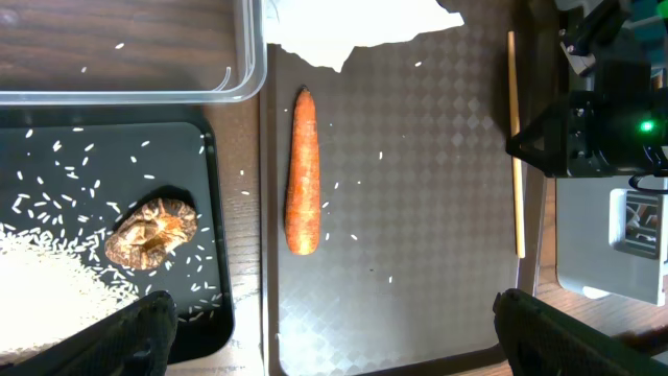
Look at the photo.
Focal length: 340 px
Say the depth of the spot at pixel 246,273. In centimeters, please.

29.4 centimeters

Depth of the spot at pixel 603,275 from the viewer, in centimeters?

35.6 centimeters

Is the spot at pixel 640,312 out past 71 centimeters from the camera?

Nope

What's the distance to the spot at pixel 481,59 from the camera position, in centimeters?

33.8 centimeters

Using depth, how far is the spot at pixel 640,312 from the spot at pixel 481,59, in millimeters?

427 millimeters

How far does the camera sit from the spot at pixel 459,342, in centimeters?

37.3 centimeters

